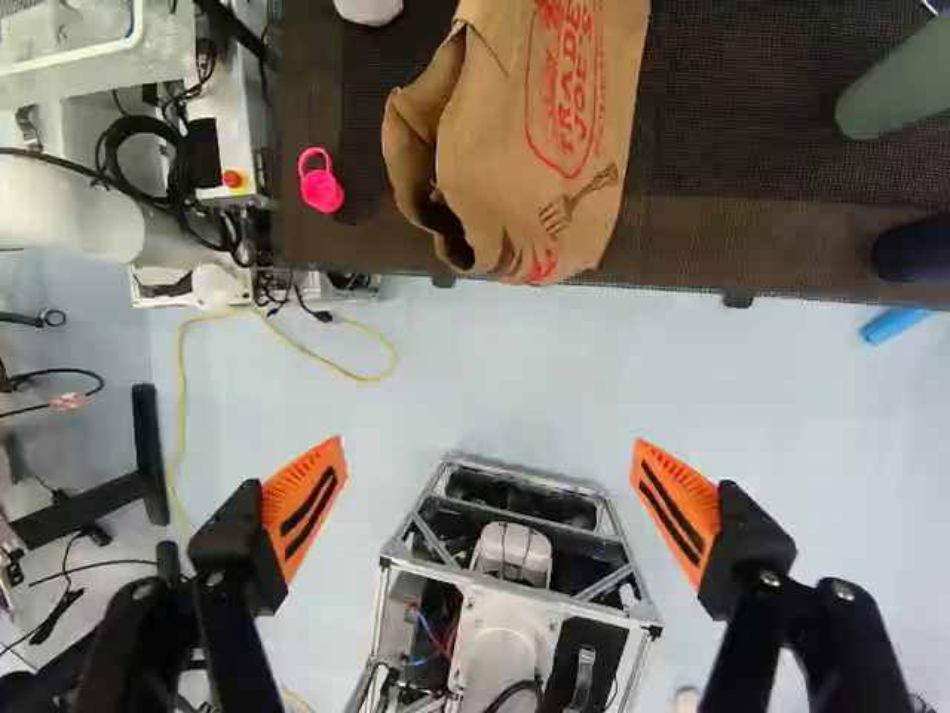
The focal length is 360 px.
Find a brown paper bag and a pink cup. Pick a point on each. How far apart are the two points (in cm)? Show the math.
Brown paper bag: at (506, 141), depth: about 24.6 cm
Pink cup: at (321, 192), depth: about 48.2 cm
Gap in the image plane: about 25.7 cm
Depth gap = 48.2 - 24.6 = 23.6 cm
Distance = sqrt(gap in the image plane^2 + depth gap^2) = sqrt(25.7^2 + 23.6^2) = 34.9 cm
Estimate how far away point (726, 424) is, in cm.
113.5
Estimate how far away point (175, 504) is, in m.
1.425
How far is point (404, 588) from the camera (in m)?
0.678
